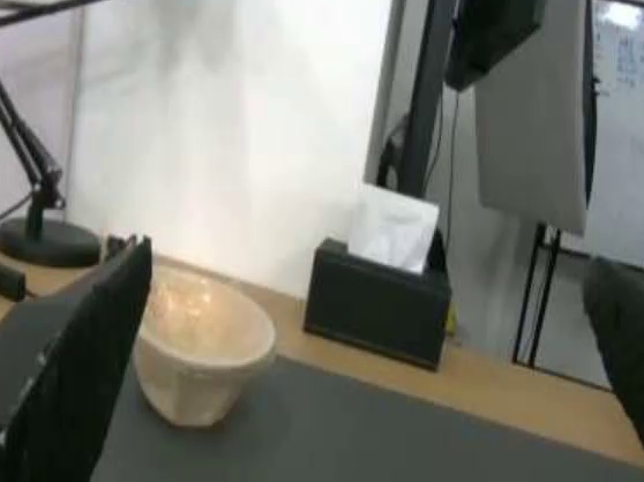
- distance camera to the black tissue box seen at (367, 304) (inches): 30.8
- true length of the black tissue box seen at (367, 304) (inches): 7.5
